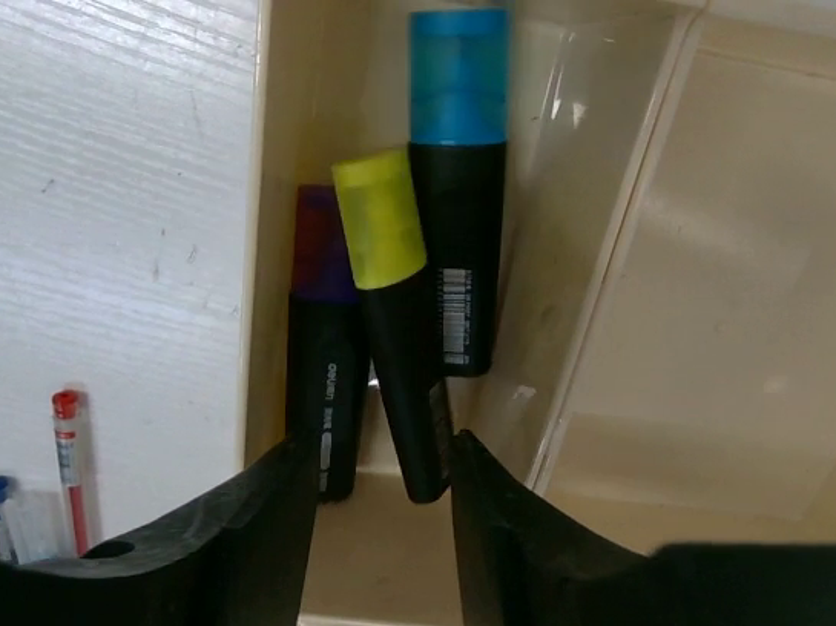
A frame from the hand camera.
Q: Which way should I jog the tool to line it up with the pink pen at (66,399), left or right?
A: left
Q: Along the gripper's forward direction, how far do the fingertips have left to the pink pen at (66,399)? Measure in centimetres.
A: 4.6 cm
